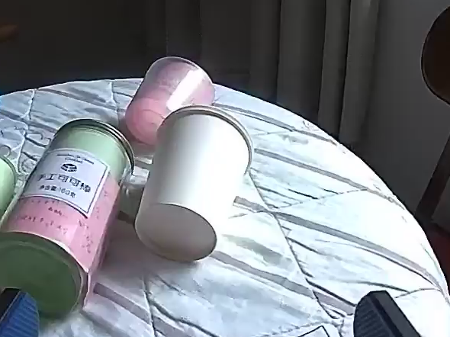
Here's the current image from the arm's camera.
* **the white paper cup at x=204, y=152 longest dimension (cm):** 10.7
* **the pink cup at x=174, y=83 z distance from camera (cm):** 40.8
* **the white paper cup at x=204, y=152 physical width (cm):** 5.7
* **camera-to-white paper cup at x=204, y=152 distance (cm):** 30.5
